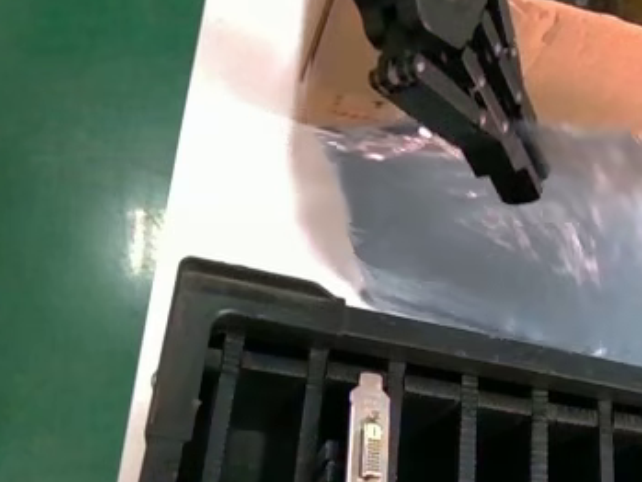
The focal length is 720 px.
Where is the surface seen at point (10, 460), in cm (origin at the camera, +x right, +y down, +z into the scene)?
(-43.8, 31.2, 103.9)

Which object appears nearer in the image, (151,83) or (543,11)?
(543,11)

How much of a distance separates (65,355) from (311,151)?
726 mm

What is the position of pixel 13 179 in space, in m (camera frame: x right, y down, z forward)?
(-0.492, -0.096, 1.232)

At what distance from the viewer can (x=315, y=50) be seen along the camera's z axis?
0.504m

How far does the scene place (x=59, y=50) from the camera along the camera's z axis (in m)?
1.359

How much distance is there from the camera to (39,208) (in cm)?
121.9

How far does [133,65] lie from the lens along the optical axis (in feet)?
4.537

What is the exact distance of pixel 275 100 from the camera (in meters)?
0.566

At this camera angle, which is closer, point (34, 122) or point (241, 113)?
point (241, 113)

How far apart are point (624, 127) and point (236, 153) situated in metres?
0.290

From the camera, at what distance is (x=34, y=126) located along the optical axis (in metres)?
1.283

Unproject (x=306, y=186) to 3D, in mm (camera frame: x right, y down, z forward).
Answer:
(-10, -39, 540)

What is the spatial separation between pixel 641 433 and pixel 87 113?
116.5 cm

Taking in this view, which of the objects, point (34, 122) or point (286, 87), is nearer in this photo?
point (286, 87)

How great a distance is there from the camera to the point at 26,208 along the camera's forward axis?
47.81 inches

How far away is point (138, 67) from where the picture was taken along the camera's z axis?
1385mm

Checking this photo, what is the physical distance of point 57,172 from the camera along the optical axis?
1.256 metres

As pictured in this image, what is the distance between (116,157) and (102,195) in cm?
8.0

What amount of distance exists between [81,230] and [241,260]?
0.792 metres

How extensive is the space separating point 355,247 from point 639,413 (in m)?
0.232
